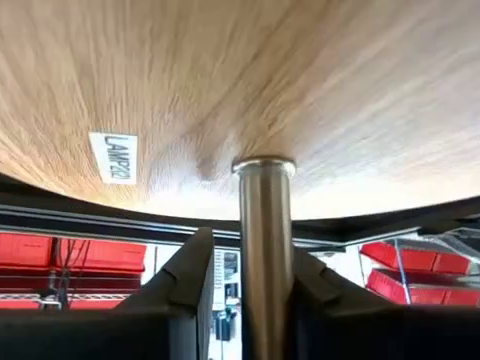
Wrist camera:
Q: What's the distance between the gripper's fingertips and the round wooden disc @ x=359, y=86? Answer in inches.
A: 2.6 in.
